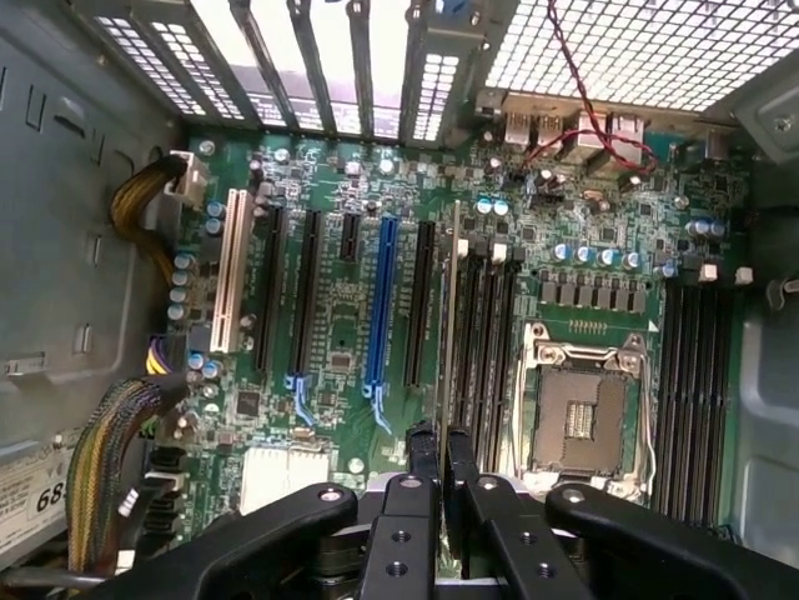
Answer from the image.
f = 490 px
To grasp the empty processor socket seen at (581, 414), the gripper must open about 48mm.
The white sticker seen at (38, 501) and the empty processor socket seen at (581, 414) sit about 255mm from each other.
